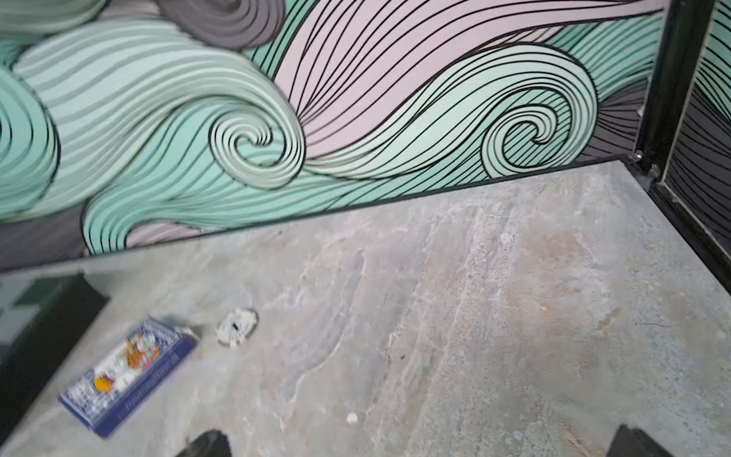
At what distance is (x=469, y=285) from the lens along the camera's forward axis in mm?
354

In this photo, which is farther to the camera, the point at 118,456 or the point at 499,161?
the point at 499,161

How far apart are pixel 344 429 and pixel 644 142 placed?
1.383 feet

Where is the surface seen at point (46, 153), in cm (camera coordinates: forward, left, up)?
(50.2, 35.8, 7.7)

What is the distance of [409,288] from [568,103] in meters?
0.29

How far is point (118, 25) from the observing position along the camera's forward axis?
16.85 inches

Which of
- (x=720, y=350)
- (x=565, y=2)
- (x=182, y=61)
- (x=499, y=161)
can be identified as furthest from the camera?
(x=499, y=161)

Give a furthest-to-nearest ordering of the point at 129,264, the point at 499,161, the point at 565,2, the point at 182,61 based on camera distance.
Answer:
the point at 129,264 → the point at 499,161 → the point at 182,61 → the point at 565,2

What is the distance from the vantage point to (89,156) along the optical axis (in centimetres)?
50.1

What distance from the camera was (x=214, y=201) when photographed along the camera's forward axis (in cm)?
52.3

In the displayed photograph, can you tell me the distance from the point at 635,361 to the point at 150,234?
56.8 cm

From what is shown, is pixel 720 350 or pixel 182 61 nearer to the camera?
pixel 720 350

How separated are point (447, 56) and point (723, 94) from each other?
0.26 m

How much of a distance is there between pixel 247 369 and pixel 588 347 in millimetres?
286

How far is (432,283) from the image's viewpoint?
1.210ft

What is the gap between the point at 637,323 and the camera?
11.09 inches

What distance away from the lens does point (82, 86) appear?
1.512 feet

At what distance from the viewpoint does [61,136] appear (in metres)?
0.49

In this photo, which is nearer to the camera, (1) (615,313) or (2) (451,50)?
(1) (615,313)

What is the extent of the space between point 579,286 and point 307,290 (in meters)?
0.26

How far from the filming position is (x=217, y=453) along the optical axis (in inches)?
3.60

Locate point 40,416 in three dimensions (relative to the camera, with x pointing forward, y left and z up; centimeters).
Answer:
(37.1, 28.2, -15.6)

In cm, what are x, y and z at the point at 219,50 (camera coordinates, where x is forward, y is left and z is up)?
(43.5, 14.6, 16.9)
